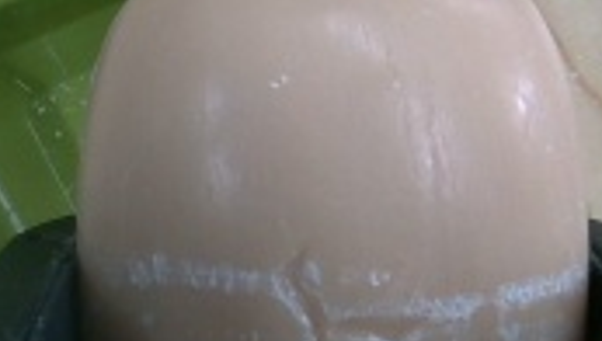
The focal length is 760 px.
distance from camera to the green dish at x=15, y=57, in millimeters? Approximately 123 mm.
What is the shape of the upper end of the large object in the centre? Broad and rounded
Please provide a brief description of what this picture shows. The picture is a close view of a smooth, pinkish-tan object with whitish marks across its lower part, positioned between two dark gripper fingers, with a green surface visible at the left.
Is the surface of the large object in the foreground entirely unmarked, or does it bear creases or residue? It bears creases and whitish residue.
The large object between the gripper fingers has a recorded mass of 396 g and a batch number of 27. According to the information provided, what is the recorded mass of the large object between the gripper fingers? Its recorded mass is 396 g.
